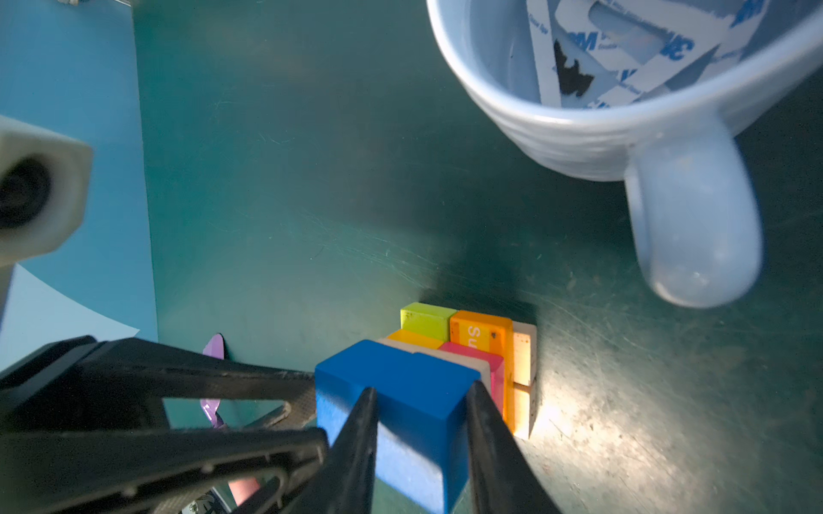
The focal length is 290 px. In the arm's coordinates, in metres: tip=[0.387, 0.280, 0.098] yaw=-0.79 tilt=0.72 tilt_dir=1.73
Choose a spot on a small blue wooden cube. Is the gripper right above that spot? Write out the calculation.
Small blue wooden cube: pixel (421, 384)
Where the gripper would land: (411, 400)
Offset right in the picture ≈ 0.000 m
Offset up in the picture ≈ 0.003 m
Picture right, in the arm's axes = (cos(yaw), sin(yaw)) = (cos(-0.79), sin(-0.79)) = (0.704, -0.710)
Picture up, in the arm's axes = (-sin(yaw), cos(yaw)) = (0.710, 0.704)
Move = offset right × picture right + offset up × picture up = 0.000 × (0.704, -0.710) + 0.003 × (0.710, 0.704) = (0.002, 0.002) m
New position = tip + move = (0.387, 0.280) + (0.002, 0.002) = (0.389, 0.282) m
Length of the move = √(0.002² + 0.002²) = 0.003 m
Lined up (within 0.02 m)? 0.003 < 0.02, so yes
